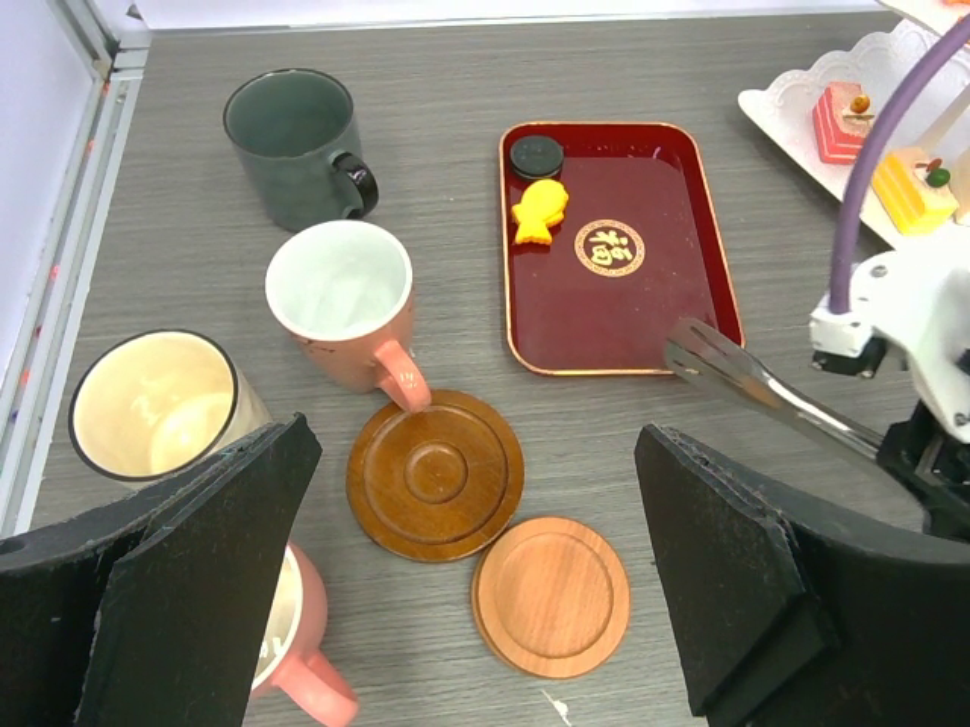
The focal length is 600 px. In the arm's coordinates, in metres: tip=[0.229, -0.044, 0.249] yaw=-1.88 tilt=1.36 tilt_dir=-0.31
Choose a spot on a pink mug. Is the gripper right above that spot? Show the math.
Pink mug: at (338, 279)
Where the gripper would land: (473, 576)
Error right in the image ≈ -0.086 m
Error up in the image ≈ 0.172 m
Image right, in the arm's axes = (cos(yaw), sin(yaw)) = (cos(-1.88), sin(-1.88)) = (-0.304, -0.953)
Image up, in the arm's axes = (-sin(yaw), cos(yaw)) = (0.953, -0.304)
Move = error right × image right + error up × image up = -0.086 × (-0.304, -0.953) + 0.172 × (0.953, -0.304) = (0.190, 0.030) m
New position = tip + move = (0.229, -0.044) + (0.190, 0.030) = (0.419, -0.014) m
Distance to move = √(0.190² + 0.030²) = 0.192 m
Lined up (within 0.02 m)? 0.192 ≥ 0.02, so no
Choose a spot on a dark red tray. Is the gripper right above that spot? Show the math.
Dark red tray: at (581, 317)
Where the gripper would land: (473, 576)
Error right in the image ≈ 0.079 m
Error up in the image ≈ 0.183 m
Image right, in the arm's axes = (cos(yaw), sin(yaw)) = (cos(-1.88), sin(-1.88)) = (-0.304, -0.953)
Image up, in the arm's axes = (-sin(yaw), cos(yaw)) = (0.953, -0.304)
Move = error right × image right + error up × image up = 0.079 × (-0.304, -0.953) + 0.183 × (0.953, -0.304) = (0.150, -0.131) m
New position = tip + move = (0.229, -0.044) + (0.150, -0.131) = (0.379, -0.175) m
Distance to move = √(0.150² + (-0.131)²) = 0.199 m
Lined up (within 0.02 m)? 0.199 ≥ 0.02, so no
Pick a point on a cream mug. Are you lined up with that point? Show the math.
Cream mug: at (162, 400)
Where the gripper would land: (473, 576)
Error right in the image ≈ -0.189 m
Error up in the image ≈ 0.097 m
Image right, in the arm's axes = (cos(yaw), sin(yaw)) = (cos(-1.88), sin(-1.88)) = (-0.304, -0.953)
Image up, in the arm's axes = (-sin(yaw), cos(yaw)) = (0.953, -0.304)
Move = error right × image right + error up × image up = -0.189 × (-0.304, -0.953) + 0.097 × (0.953, -0.304) = (0.150, 0.151) m
New position = tip + move = (0.229, -0.044) + (0.150, 0.151) = (0.379, 0.107) m
Distance to move = √(0.150² + 0.151²) = 0.213 m
Lined up (within 0.02 m)? 0.213 ≥ 0.02, so no
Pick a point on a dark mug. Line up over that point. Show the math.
Dark mug: at (288, 120)
Where the gripper would land: (473, 576)
Error right in the image ≈ -0.142 m
Error up in the image ≈ 0.323 m
Image right, in the arm's axes = (cos(yaw), sin(yaw)) = (cos(-1.88), sin(-1.88)) = (-0.304, -0.953)
Image up, in the arm's axes = (-sin(yaw), cos(yaw)) = (0.953, -0.304)
Move = error right × image right + error up × image up = -0.142 × (-0.304, -0.953) + 0.323 × (0.953, -0.304) = (0.351, 0.037) m
New position = tip + move = (0.229, -0.044) + (0.351, 0.037) = (0.580, -0.007) m
Distance to move = √(0.351² + 0.037²) = 0.353 m
Already lined up (within 0.02 m)? 0.353 ≥ 0.02, so no
